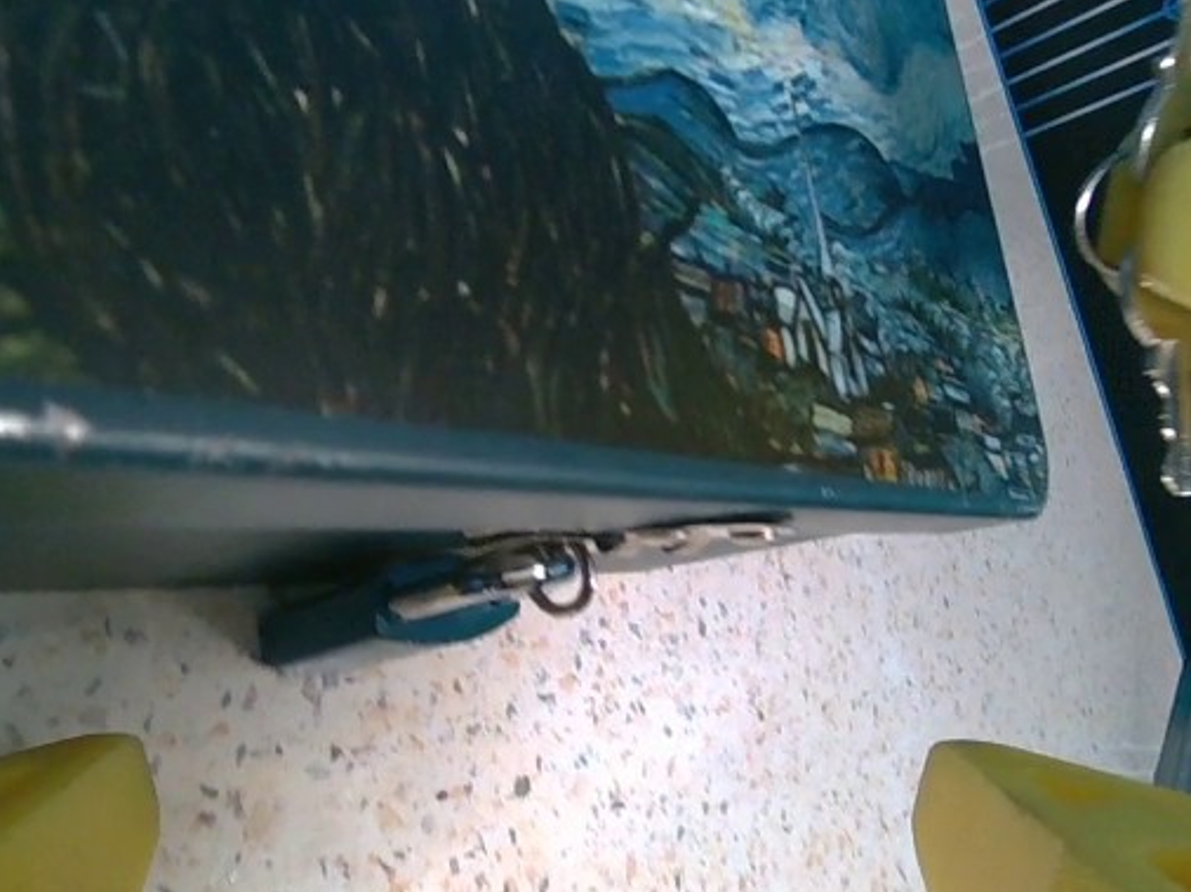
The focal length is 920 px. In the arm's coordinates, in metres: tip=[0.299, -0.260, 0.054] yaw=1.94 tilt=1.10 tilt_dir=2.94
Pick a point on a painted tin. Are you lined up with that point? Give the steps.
Painted tin: pixel (476, 172)
Where the gripper would land if lowered straight down: (296, 791)
Gap right in the image ~ -0.039 m (measured parallel to the ground, though from here the point appears right of the landing spot)
Gap up in the image ~ 0.037 m
Image right, in the arm's axes = (cos(yaw), sin(yaw)) = (cos(1.94), sin(1.94)) = (-0.361, 0.933)
Image up, in the arm's axes = (-sin(yaw), cos(yaw)) = (-0.933, -0.361)
Move = gap right * image right + gap up * image up = -0.039 * (-0.361, 0.933) + 0.037 * (-0.933, -0.361) = (-0.020, -0.050) m
New position = tip + move = (0.299, -0.260) + (-0.020, -0.050) = (0.279, -0.310) m
Distance to move = sqrt((-0.020)**2 + (-0.050)**2) = 0.054 m
Lined up (within 0.02 m)? 0.054 >= 0.02, so no
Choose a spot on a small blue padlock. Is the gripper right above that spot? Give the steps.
Small blue padlock: pixel (384, 608)
Where the gripper would land if lowered straight down: (296, 791)
Gap right in the image ~ -0.009 m (measured parallel to the ground, though from here the point appears right of the landing spot)
Gap up in the image ~ 0.019 m
Image right, in the arm's axes = (cos(yaw), sin(yaw)) = (cos(1.94), sin(1.94)) = (-0.361, 0.933)
Image up, in the arm's axes = (-sin(yaw), cos(yaw)) = (-0.933, -0.361)
Move = gap right * image right + gap up * image up = -0.009 * (-0.361, 0.933) + 0.019 * (-0.933, -0.361) = (-0.014, -0.015) m
New position = tip + move = (0.299, -0.260) + (-0.014, -0.015) = (0.285, -0.275) m
Distance to move = sqrt((-0.014)**2 + (-0.015)**2) = 0.021 m
Lined up (within 0.02 m)? 0.021 >= 0.02, so no
